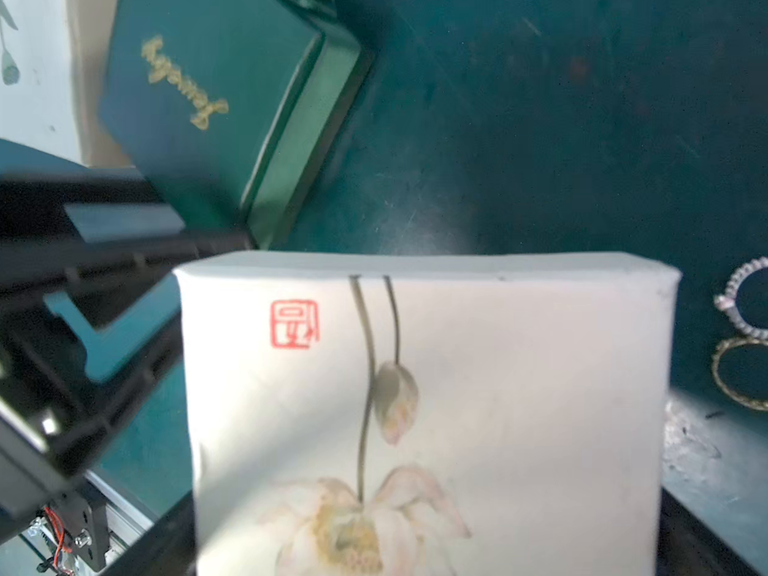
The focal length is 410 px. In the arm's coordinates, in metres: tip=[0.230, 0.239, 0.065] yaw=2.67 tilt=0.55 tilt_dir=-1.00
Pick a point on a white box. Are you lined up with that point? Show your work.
White box: at (486, 540)
Where the gripper would land: (435, 514)
Gap right in the image ≈ 0.017 m
Gap up in the image ≈ 0.014 m, ignoring height (the point only appears below the landing spot because of the viewpoint)
Image right, in the arm's axes = (cos(yaw), sin(yaw)) = (cos(2.67), sin(2.67)) = (-0.891, 0.454)
Image up, in the arm's axes = (-sin(yaw), cos(yaw)) = (-0.454, -0.891)
Move = gap right · image right + gap up · image up = 0.017 · (-0.891, 0.454) + 0.014 · (-0.454, -0.891) = (-0.022, -0.005) m
Goal = tip + move = (0.230, 0.239) + (-0.022, -0.005) = (0.208, 0.234) m
Length of the move = √((-0.022)² + (-0.005)²) = 0.023 m
Lined up (within 0.02 m)? 0.023 ≥ 0.02, so no
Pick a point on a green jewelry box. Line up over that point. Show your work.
Green jewelry box: at (237, 65)
Where the gripper would land: (435, 514)
Gap right in the image ≈ -0.077 m
Gap up in the image ≈ 0.102 m
Image right, in the arm's axes = (cos(yaw), sin(yaw)) = (cos(2.67), sin(2.67)) = (-0.891, 0.454)
Image up, in the arm's axes = (-sin(yaw), cos(yaw)) = (-0.454, -0.891)
Move = gap right · image right + gap up · image up = -0.077 · (-0.891, 0.454) + 0.102 · (-0.454, -0.891) = (0.022, -0.126) m
Goal = tip + move = (0.230, 0.239) + (0.022, -0.126) = (0.252, 0.113) m
Length of the move = √(0.022² + (-0.126)²) = 0.128 m
Already lined up (within 0.02 m)? 0.128 ≥ 0.02, so no
